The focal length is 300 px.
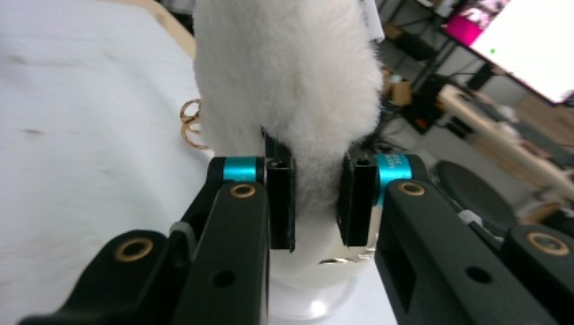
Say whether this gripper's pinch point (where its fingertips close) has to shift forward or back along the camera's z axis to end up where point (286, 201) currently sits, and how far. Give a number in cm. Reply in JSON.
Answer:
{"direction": "back", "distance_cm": 2.1}

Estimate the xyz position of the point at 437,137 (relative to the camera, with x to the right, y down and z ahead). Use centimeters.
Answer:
(84.6, -13.8, 163.8)

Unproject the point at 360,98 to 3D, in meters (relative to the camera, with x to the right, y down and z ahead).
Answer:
(0.025, -0.021, 0.099)

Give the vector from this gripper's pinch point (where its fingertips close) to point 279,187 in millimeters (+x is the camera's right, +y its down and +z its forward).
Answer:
(-11, 1, -22)

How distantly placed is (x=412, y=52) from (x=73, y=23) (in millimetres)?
3045

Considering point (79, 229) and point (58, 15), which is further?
point (58, 15)

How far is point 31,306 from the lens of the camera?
18.6 cm

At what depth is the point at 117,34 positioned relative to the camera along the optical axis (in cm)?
45.4

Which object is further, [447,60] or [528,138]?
[447,60]

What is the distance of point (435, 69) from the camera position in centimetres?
270.8

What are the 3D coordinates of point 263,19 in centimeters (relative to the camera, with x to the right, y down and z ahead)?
(-0.8, -4.8, 9.9)

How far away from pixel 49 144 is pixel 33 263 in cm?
12.0

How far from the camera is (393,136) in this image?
224.2 cm

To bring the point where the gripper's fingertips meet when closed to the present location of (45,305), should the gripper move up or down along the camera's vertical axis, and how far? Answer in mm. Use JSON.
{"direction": "down", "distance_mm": 86}

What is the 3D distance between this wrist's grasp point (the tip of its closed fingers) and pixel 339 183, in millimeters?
14

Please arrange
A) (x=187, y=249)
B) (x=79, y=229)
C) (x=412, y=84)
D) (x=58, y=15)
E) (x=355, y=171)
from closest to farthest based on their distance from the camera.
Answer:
(x=187, y=249) → (x=355, y=171) → (x=79, y=229) → (x=58, y=15) → (x=412, y=84)

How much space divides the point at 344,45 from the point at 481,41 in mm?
1824

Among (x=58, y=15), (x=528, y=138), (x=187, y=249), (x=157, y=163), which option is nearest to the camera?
(x=187, y=249)

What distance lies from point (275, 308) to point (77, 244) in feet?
0.53

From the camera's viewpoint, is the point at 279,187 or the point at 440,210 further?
the point at 279,187

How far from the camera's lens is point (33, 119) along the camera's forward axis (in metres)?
0.28

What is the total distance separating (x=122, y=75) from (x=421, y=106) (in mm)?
2649

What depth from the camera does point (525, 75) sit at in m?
1.43

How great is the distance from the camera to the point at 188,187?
0.31 m

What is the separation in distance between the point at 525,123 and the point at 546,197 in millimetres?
352

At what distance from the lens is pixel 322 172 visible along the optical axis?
10.1 centimetres

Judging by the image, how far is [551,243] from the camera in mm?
59
